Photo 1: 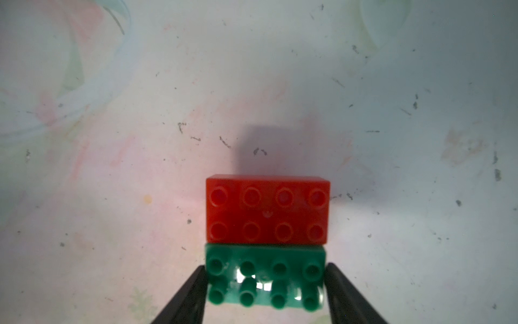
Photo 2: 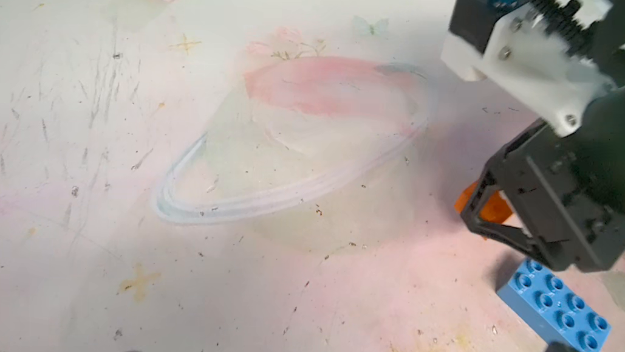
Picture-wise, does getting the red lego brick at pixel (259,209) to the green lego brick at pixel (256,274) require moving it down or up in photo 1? down
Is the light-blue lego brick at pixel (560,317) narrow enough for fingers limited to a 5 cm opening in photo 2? yes
